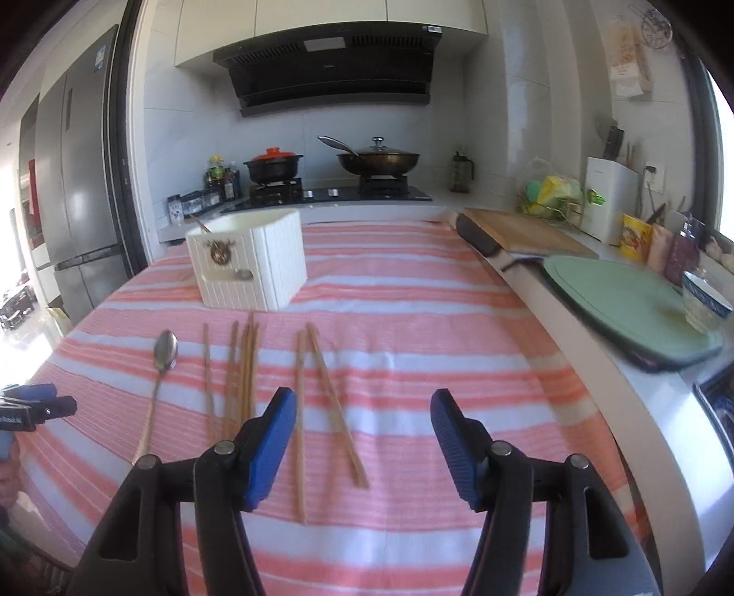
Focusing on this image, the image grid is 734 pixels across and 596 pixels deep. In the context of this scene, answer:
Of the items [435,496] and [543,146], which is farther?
[543,146]

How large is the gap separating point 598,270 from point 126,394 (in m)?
0.703

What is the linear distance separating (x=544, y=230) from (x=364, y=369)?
1.687 feet

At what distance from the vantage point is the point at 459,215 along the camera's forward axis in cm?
66.1

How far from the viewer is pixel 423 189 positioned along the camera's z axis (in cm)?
118.1

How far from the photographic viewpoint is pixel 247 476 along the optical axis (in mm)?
63

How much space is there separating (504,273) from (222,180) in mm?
1301

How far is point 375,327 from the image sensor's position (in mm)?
351

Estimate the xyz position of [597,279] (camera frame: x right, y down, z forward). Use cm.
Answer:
(34.3, -5.4, 30.3)

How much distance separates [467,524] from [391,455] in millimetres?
83

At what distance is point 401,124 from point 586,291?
4.012 ft

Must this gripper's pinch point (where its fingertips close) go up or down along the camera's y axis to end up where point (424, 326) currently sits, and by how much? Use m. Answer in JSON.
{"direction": "up", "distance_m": 0.024}

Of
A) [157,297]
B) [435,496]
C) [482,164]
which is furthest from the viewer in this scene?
[482,164]

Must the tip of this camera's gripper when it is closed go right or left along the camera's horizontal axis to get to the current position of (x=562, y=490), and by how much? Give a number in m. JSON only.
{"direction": "right", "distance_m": 0.056}

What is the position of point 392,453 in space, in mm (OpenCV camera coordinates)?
(24, 108, 204)

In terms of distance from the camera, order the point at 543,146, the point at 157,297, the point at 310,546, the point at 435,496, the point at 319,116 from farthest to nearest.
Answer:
the point at 319,116 → the point at 543,146 → the point at 157,297 → the point at 435,496 → the point at 310,546

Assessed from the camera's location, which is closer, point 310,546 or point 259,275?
point 310,546

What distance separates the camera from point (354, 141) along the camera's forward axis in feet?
3.824

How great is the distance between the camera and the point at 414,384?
10.54 inches

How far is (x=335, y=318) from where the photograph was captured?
37.3cm

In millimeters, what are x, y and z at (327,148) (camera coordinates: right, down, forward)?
(-169, -816, 1187)

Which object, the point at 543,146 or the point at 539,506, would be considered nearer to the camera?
the point at 539,506

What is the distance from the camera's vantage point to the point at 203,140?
101.2 centimetres

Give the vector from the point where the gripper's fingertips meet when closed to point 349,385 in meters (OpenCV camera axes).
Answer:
(-0.014, 0.030, 0.139)

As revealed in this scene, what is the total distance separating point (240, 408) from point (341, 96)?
51.14 inches

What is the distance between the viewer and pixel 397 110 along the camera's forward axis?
3.513 feet

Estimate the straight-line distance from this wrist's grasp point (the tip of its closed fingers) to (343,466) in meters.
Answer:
0.102
